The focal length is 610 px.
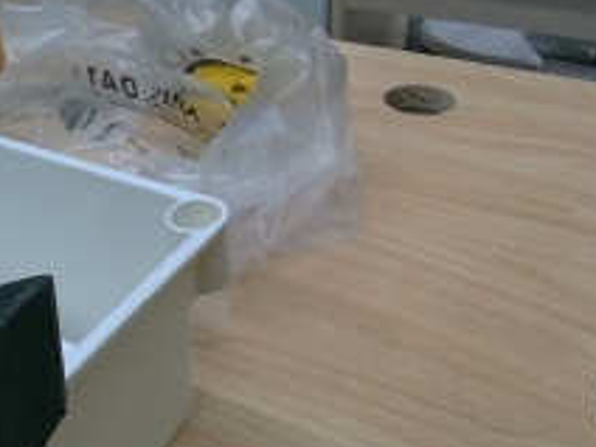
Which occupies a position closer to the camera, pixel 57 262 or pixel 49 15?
pixel 57 262

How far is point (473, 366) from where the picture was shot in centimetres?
24.2

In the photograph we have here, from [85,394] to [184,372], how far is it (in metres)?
0.054

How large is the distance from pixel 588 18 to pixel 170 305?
1.386 m

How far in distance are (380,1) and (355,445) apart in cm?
143.5

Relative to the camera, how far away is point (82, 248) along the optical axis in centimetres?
22.1

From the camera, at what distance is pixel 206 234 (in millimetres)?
175

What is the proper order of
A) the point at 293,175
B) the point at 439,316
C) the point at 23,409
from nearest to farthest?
the point at 23,409 < the point at 439,316 < the point at 293,175

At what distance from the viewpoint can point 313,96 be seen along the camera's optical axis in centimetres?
28.6

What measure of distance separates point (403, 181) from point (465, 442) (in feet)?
0.567

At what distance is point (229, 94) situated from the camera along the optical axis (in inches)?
14.55

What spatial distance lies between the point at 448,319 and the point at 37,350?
20.7 cm

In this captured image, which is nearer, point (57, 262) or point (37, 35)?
point (57, 262)

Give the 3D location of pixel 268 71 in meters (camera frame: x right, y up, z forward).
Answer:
(-0.014, 0.069, 0.284)

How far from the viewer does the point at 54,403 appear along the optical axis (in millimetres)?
91

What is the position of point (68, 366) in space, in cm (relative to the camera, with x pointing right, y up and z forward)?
(-5.0, -3.1, 13.0)

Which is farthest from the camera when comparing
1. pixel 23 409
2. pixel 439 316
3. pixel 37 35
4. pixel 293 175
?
pixel 37 35

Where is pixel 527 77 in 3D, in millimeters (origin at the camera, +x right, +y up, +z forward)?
(172, 109, 471)

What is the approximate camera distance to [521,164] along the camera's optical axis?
0.369 metres

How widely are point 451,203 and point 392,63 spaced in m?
0.197

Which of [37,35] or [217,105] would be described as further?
[37,35]

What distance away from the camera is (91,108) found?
1.354ft

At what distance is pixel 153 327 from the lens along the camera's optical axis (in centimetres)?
16.7
